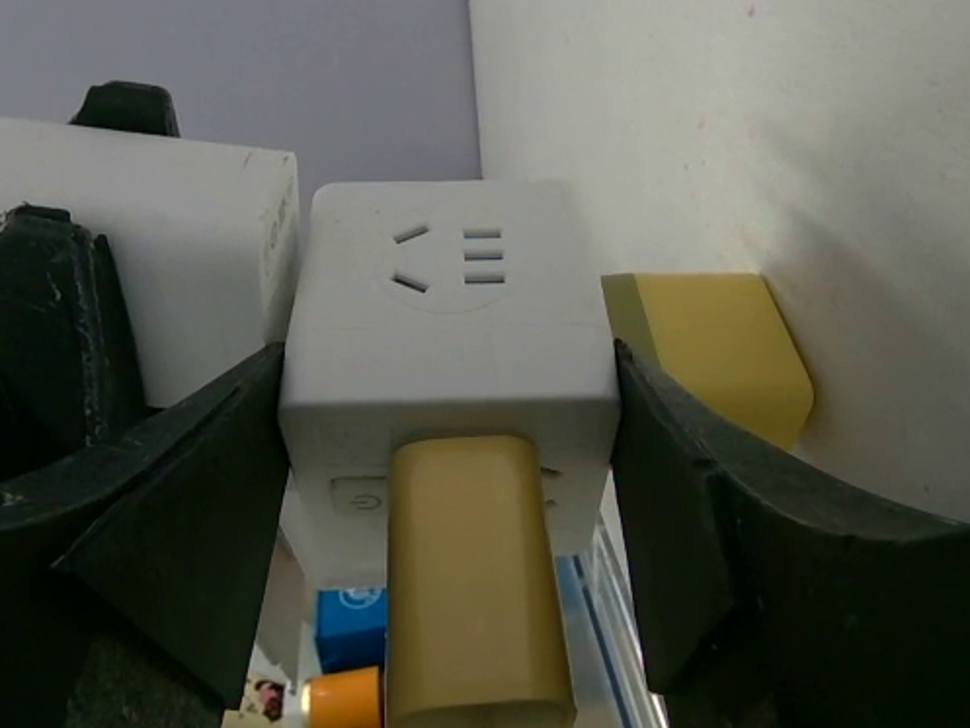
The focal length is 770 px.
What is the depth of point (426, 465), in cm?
12.2
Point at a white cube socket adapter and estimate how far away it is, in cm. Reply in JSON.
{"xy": [449, 317], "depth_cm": 13.4}
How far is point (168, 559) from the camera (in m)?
0.088
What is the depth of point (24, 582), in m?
0.061
